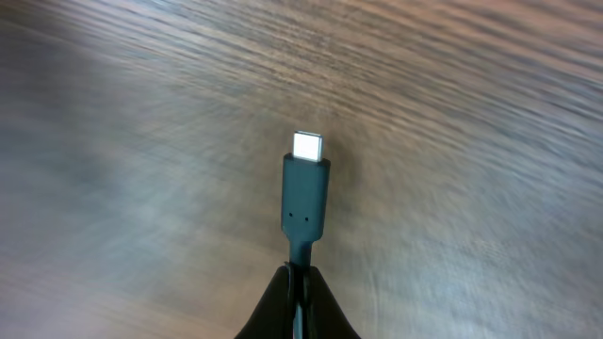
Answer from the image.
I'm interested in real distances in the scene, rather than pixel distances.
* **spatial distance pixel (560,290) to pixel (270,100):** 0.109 m
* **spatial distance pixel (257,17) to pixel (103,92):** 0.053 m
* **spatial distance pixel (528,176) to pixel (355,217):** 0.050 m
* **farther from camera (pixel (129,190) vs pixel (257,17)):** pixel (129,190)
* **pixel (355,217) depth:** 0.097 m
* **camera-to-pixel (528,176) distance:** 0.085 m
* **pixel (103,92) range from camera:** 0.092 m
